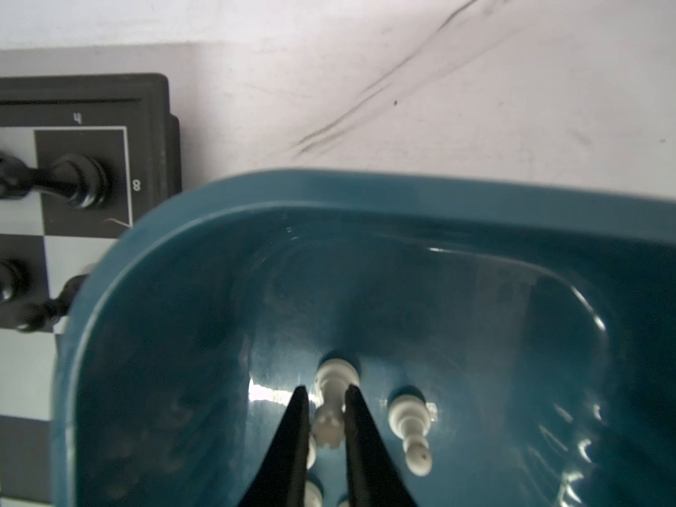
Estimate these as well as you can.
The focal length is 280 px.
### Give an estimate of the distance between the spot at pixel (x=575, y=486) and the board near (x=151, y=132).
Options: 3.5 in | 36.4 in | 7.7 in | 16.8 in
7.7 in

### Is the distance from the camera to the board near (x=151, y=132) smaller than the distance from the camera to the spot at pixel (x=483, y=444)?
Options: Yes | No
Yes

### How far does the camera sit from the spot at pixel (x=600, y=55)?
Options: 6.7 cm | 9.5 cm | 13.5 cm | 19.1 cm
9.5 cm

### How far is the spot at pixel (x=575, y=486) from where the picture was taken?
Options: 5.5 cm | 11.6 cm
11.6 cm

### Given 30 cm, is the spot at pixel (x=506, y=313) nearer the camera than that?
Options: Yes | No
Yes

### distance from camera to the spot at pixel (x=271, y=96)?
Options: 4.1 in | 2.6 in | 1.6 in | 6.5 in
4.1 in

